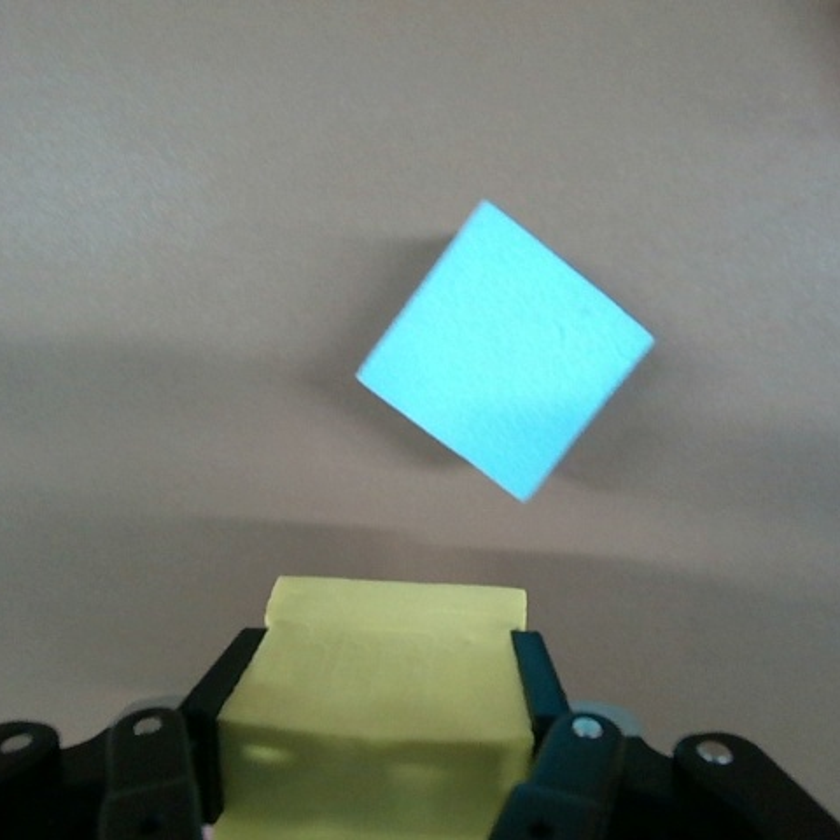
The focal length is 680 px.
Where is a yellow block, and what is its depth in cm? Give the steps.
Location: (375, 718)
Opposite edges: (224, 708), (524, 708)
Size in pixels = 524 - 224 = 300 px
True size ≈ 5.3 cm
Depth = focal length * true size / size in pixels = 680 * 5.3 / 300 = 12.0 cm
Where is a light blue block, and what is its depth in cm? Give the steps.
Location: (506, 350)
Opposite edges: (436, 437), (571, 268)
Size in pixels = sqrt((571 - 436)^2 + (437 - 268)^2) = 216 px
True size ≈ 5.7 cm
Depth = focal length * true size / size in pixels = 680 * 5.7 / 216 = 17.9 cm
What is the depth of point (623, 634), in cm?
25.6
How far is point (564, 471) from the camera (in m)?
0.248
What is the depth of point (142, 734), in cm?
11.1
